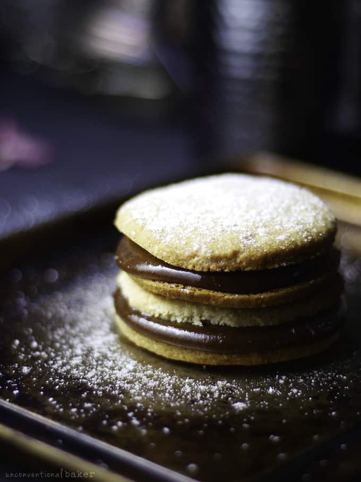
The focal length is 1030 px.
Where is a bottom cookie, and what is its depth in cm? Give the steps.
Position in the image: (220, 356)
Opposite edges: (117, 328), (330, 345)
Size in pixels = √((330 − 117)² + (345 − 328)²) = 214 px
Actual size ≈ 5.8 cm
Depth = focal length × actual size ÷ size in pixels = 1030 × 5.8 ÷ 214 = 27.9 cm
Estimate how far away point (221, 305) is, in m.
0.27
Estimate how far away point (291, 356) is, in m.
0.28
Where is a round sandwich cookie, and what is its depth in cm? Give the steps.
Position in the image: (229, 271)
Opposite edges: (117, 261), (342, 280)
Size in pixels = √((342 − 117)² + (280 − 261)²) = 226 px
Actual size ≈ 6.1 cm
Depth = focal length × actual size ÷ size in pixels = 1030 × 6.1 ÷ 226 = 27.8 cm
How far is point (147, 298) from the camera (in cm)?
28.3
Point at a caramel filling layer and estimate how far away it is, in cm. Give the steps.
Position in the image: (230, 333)
Opposite edges: (122, 319), (334, 332)
Size in pixels = √((334 − 122)² + (332 − 319)²) = 212 px
Actual size ≈ 5.7 cm
Depth = focal length × actual size ÷ size in pixels = 1030 × 5.7 ÷ 212 = 27.7 cm
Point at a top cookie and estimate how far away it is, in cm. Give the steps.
Position in the image: (228, 223)
Opposite edges: (115, 221), (335, 225)
Size in pixels = √((335 − 115)² + (225 − 221)²) = 220 px
Actual size ≈ 6.0 cm
Depth = focal length × actual size ÷ size in pixels = 1030 × 6.0 ÷ 220 = 28.1 cm
